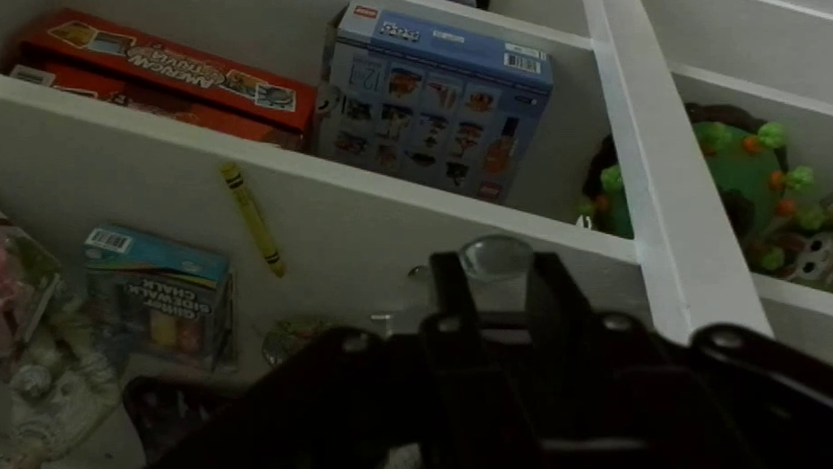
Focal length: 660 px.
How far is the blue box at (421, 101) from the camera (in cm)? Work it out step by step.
Physical size ~ 19.5 cm
Endpoints: (323, 76), (535, 130)
Size in pixels = sqrt((535 - 323)**2 + (130 - 76)**2) = 219 px
Depth = focal length * physical size / size in pixels = 660 * 19.5 / 219 = 58.8 cm
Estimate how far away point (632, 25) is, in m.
0.584
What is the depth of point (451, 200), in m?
0.386
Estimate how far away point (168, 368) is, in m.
0.507
